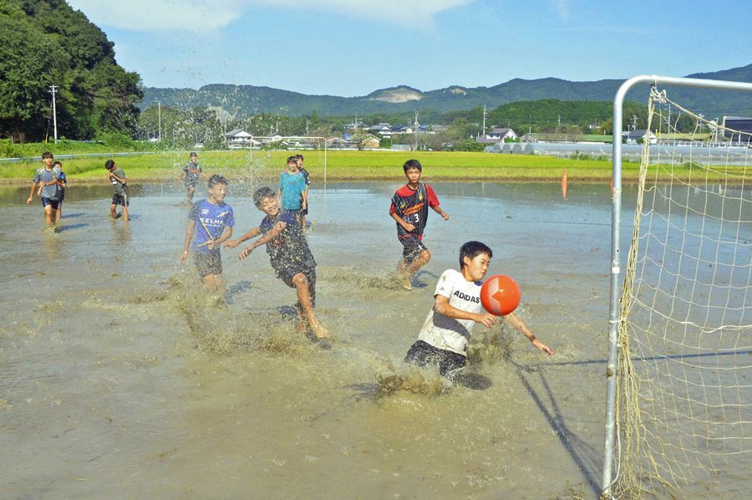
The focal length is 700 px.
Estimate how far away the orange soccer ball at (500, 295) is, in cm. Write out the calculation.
Edge pixels: (500, 274), (500, 316)
True size ≈ 29.1 cm
Size in pixels = 316 − 274 = 42 px
Distance = focal length × true size / size in pixels = 700 × 29.1 / 42 = 485.0 cm
